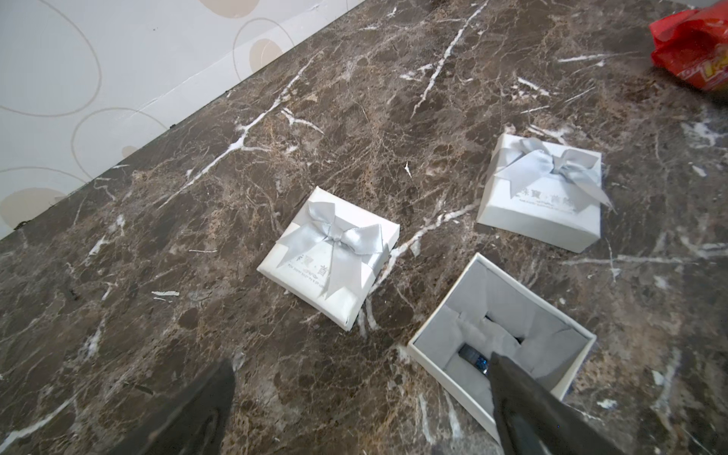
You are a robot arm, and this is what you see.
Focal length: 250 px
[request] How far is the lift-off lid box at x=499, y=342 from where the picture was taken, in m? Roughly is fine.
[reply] 0.15 m
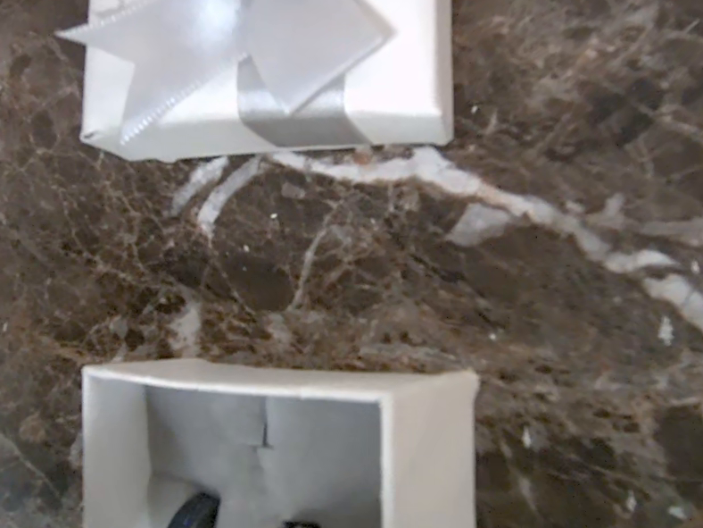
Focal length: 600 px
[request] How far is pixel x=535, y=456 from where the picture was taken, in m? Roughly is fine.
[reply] 0.13 m
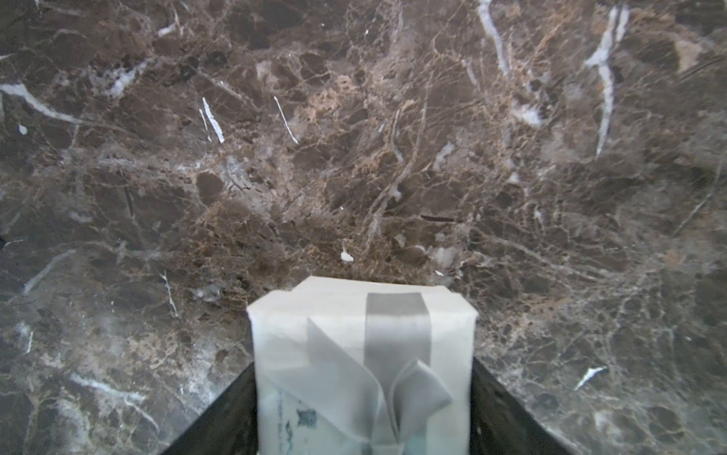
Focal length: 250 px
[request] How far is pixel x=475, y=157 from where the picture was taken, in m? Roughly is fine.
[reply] 0.13 m
